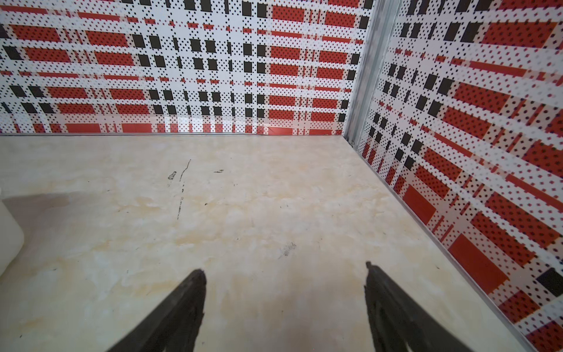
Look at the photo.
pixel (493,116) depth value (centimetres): 24.8
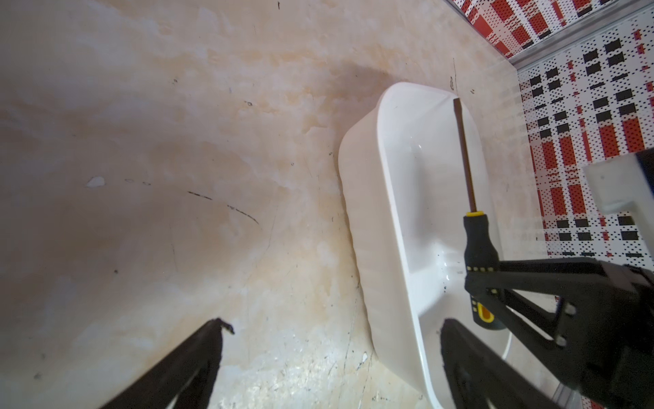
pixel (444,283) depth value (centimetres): 28.3
